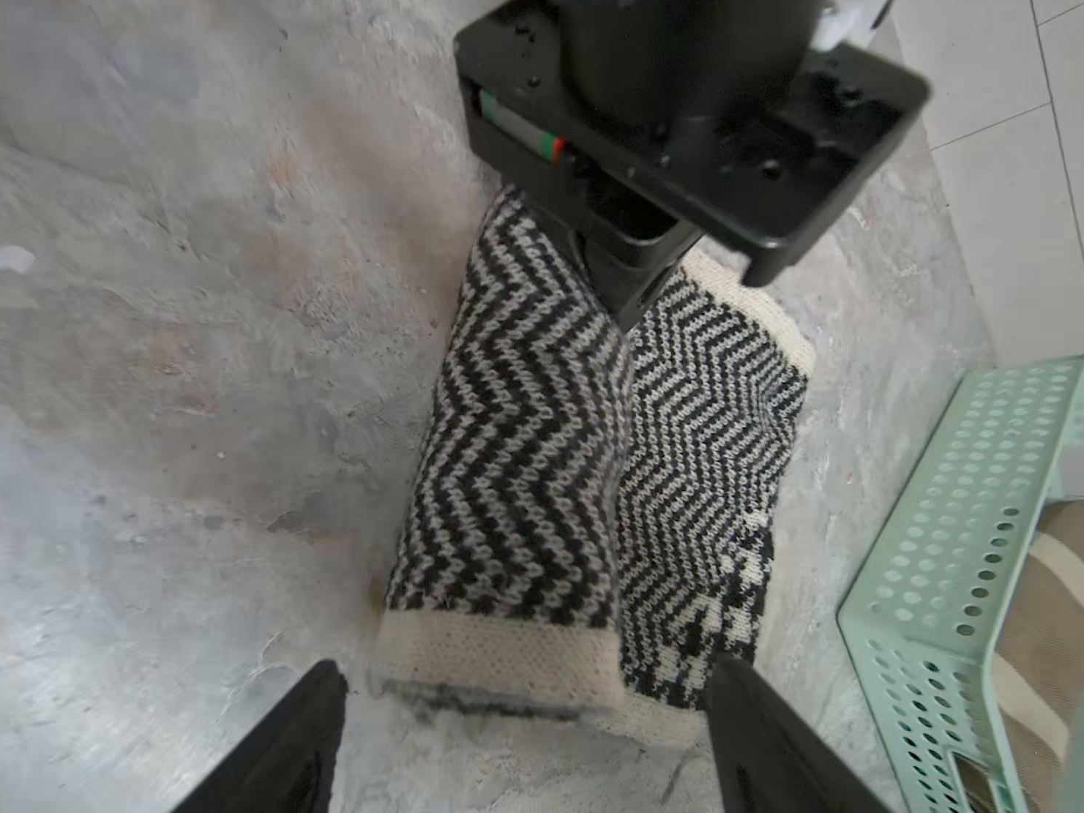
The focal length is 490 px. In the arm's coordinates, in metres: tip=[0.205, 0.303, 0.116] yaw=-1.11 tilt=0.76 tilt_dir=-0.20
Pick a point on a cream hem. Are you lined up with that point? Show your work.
Cream hem: at (499, 646)
Spot straight below the gripper: (472, 614)
Gap right in the picture ≈ 0.005 m
Gap up in the picture ≈ -0.007 m
Picture right, in the arm's axes = (cos(yaw), sin(yaw)) = (cos(-1.11), sin(-1.11)) = (0.445, -0.896)
Picture up, in the arm's axes = (-sin(yaw), cos(yaw)) = (0.896, 0.445)
Move = gap right · picture right + gap up · picture up = 0.005 · (0.445, -0.896) + (-0.007) · (0.896, 0.445) = (-0.004, -0.008) m
Goal = tip + move = (0.205, 0.303) + (-0.004, -0.008) = (0.201, 0.295) m
Distance to move = √((-0.004)² + (-0.008)²) = 0.009 m
Lined up (within 0.02 m)? 0.009 < 0.02, so yes
